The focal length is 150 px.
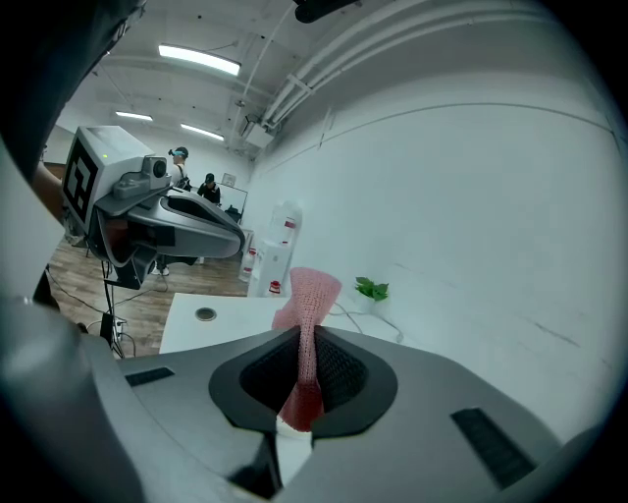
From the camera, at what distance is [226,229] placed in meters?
0.132

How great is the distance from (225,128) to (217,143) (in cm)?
94.3

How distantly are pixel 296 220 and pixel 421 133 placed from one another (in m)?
1.306

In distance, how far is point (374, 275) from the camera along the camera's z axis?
842 millimetres

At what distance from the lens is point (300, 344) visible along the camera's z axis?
0.316 ft

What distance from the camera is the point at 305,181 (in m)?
1.620

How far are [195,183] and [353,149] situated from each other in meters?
4.555

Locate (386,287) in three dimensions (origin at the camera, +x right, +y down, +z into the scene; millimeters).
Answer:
(396, 171, 752)

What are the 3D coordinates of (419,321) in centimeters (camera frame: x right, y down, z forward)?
(51.6, 31.9, 59.9)

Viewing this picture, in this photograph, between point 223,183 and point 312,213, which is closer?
point 312,213

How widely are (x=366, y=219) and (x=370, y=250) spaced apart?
8.30 inches

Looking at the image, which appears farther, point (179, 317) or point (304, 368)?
point (179, 317)

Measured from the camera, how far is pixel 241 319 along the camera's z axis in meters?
0.444

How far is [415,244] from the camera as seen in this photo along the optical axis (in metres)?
0.684

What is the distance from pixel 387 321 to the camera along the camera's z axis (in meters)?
0.724

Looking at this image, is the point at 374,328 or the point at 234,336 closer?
the point at 234,336

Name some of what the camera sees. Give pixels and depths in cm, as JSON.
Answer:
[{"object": "cloth", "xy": [310, 294], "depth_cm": 11.6}]

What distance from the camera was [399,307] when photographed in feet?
2.272
